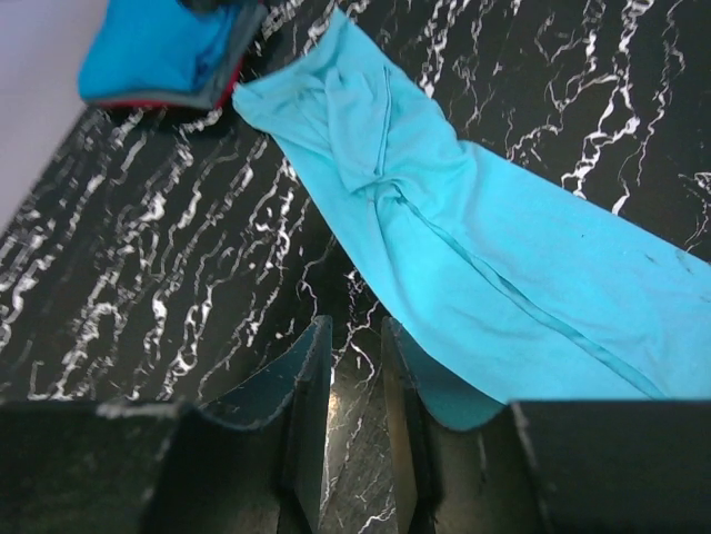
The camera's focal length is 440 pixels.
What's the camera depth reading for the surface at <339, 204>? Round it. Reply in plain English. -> Looks like 0.48 meters.
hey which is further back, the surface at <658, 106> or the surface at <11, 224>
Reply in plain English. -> It's the surface at <11, 224>.
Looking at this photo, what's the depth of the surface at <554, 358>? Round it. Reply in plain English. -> Estimated at 0.38 meters.
